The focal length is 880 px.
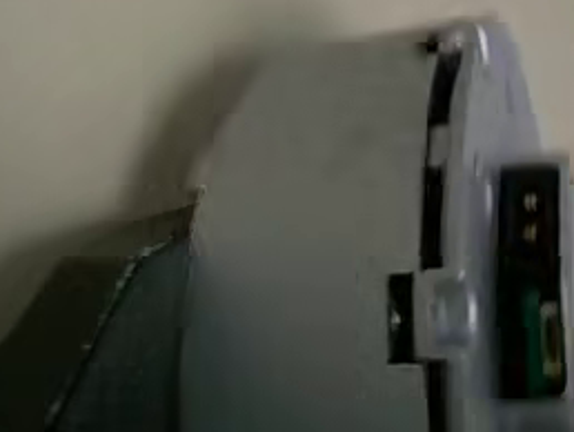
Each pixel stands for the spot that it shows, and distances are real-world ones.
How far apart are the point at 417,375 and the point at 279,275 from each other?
0.060 ft

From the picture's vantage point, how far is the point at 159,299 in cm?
8.7

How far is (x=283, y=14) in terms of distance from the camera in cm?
13.7

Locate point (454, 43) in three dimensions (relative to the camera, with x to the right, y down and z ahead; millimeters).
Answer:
(21, -21, 106)

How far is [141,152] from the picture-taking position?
0.359 ft

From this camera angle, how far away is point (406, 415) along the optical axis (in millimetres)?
84

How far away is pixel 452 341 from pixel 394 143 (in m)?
0.02

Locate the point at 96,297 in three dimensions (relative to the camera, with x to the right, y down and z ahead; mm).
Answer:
(-16, 7, 78)

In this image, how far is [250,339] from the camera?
92 millimetres

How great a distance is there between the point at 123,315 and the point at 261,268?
0.02 m

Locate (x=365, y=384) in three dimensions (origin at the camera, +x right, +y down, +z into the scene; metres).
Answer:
(0.008, 0.016, 0.087)

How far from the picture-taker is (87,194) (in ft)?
0.33

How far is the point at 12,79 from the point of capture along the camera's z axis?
0.307 feet

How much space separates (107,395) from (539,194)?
2.15 inches

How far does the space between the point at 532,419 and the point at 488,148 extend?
3.1 centimetres

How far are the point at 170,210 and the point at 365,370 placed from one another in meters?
0.03

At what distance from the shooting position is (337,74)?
0.357 feet

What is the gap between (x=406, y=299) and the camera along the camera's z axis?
0.09 meters

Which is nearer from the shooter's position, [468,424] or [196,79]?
[468,424]
